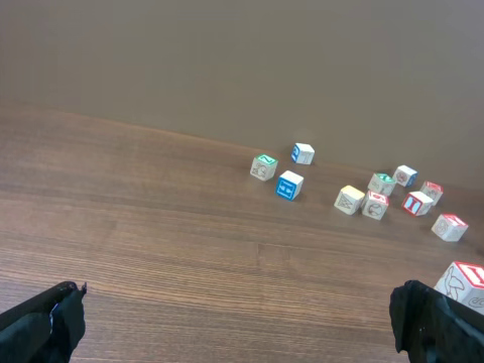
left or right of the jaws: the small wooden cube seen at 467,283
right

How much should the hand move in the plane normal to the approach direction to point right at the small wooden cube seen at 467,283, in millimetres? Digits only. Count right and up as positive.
(191, -126)

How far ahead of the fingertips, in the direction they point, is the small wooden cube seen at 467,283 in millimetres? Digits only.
139

